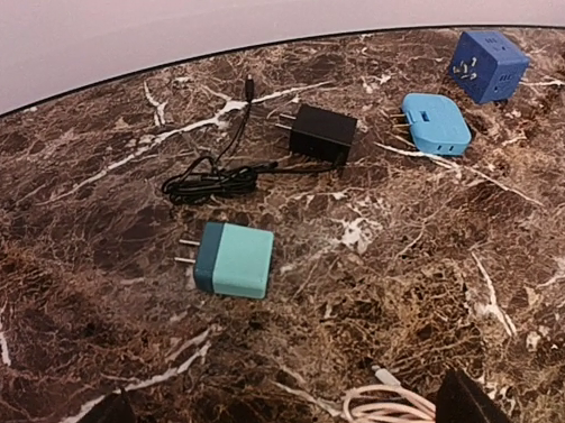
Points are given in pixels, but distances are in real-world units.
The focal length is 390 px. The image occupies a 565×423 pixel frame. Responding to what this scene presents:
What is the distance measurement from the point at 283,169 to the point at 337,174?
0.045 m

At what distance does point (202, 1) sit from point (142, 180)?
0.686 ft

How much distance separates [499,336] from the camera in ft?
0.774

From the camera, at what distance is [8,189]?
0.279m

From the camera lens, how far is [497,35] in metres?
0.351

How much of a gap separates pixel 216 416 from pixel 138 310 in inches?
3.36

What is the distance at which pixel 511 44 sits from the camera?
1.131 ft

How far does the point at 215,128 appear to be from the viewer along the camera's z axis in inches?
12.80

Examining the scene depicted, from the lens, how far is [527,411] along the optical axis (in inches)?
8.07

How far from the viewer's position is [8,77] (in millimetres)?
325

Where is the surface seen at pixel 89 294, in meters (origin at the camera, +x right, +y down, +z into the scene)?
(-0.132, 0.057, 0.237)

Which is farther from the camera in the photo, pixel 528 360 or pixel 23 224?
pixel 23 224

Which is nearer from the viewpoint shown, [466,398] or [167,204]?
[466,398]

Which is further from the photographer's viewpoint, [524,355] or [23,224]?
[23,224]

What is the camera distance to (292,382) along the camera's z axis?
21.7cm

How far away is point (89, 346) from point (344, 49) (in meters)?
0.381

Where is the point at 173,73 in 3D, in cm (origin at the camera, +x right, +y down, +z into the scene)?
(-11.0, -14.2, 36.7)
